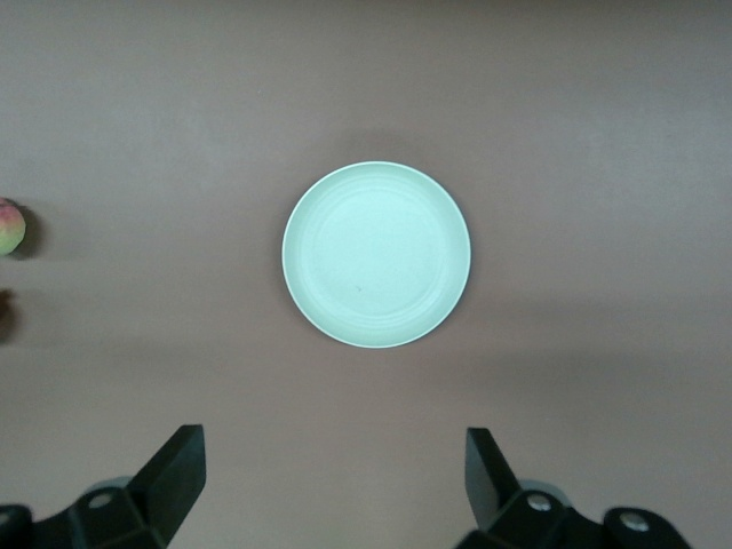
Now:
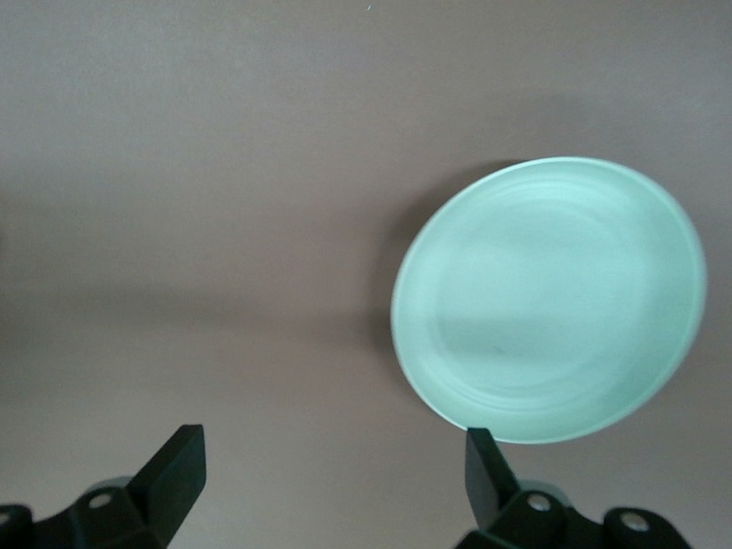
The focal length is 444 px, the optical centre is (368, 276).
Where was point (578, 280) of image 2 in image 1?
[403, 239]
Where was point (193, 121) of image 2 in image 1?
[166, 159]
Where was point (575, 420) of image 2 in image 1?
[413, 332]
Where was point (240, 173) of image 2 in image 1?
[193, 187]
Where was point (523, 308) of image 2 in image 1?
[371, 259]
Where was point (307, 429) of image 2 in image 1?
[242, 353]
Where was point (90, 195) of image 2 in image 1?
[106, 205]
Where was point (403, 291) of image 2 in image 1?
[290, 249]
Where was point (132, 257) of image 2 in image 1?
[130, 242]
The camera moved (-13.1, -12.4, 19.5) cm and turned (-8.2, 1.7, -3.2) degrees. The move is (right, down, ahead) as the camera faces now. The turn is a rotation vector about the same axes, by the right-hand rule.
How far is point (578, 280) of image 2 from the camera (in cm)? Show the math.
Match in image 1: (403, 239)
Lens distortion: small
Without the rotation = (403, 239) rotated by (8.2, -1.7, 3.2) degrees = (394, 176)
Parallax in x = 394 − 578 = -184 px
Pixels from centre = 394 − 368 = 26 px
Depth = (focal length × move right − pixels from centre × move ahead) ÷ parallax = (444 × (-13.1) − 26 × 19.5) ÷ (-184) = (-5816.4 − 507) ÷ (-184) = -6323.4 ÷ (-184) = 34.4 cm
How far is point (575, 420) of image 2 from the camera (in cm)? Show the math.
Match in image 1: (413, 332)
Lens distortion: small
Without the rotation = (413, 332) rotated by (8.2, -1.7, 3.2) degrees = (398, 270)
Parallax in x = 398 − 575 = -177 px
Pixels from centre = 398 − 368 = 30 px
Depth = (focal length × move right − pixels from centre × move ahead) ÷ parallax = (444 × (-13.1) − 30 × 19.5) ÷ (-177) = (-5816.4 − 585) ÷ (-177) = -6401.4 ÷ (-177) = 36.2 cm
